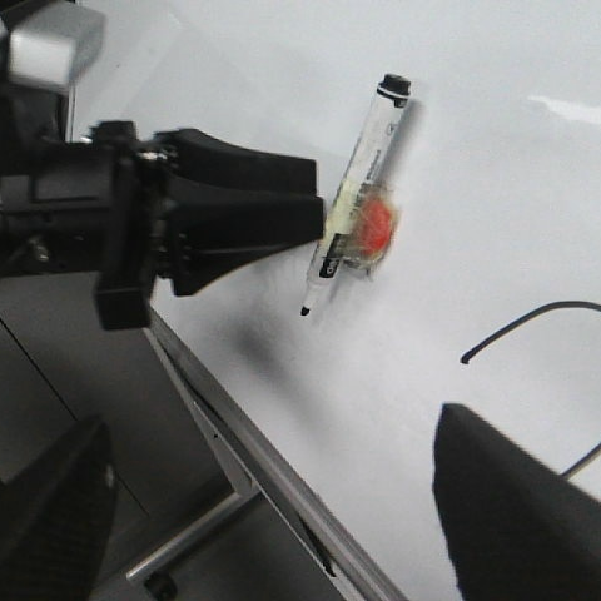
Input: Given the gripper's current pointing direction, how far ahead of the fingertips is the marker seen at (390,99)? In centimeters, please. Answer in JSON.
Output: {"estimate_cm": 19.1}
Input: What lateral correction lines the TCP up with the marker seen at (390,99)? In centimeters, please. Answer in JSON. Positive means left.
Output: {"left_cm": -5.4}
